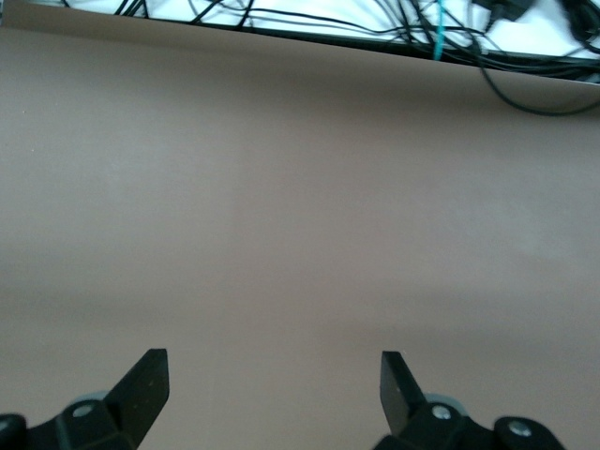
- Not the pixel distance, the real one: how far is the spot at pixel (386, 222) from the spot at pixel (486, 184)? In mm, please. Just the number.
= 173
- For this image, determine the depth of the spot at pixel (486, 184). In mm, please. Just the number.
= 581
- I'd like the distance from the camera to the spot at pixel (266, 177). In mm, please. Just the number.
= 575
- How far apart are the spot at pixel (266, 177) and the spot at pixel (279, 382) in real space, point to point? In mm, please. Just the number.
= 328
